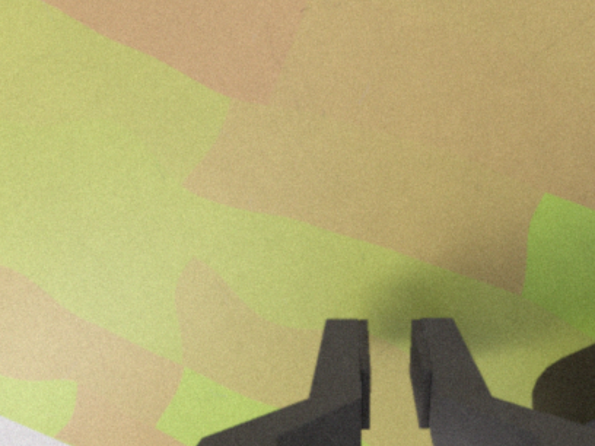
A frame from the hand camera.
How far are you from the spot at x=120, y=338? Measure from the fingertips. (in mm) No need to be exact. Digits only.
Answer: 84
Find the left/right offset of the spot at x=0, y=414 relative to the tips of the gripper. (in mm) No need to be exact. Digits only. Positive means right.
Answer: -132
Does the hand's line of travel pass the spot at x=63, y=360 at a distance of 45 millimeters or less?
Answer: Nope
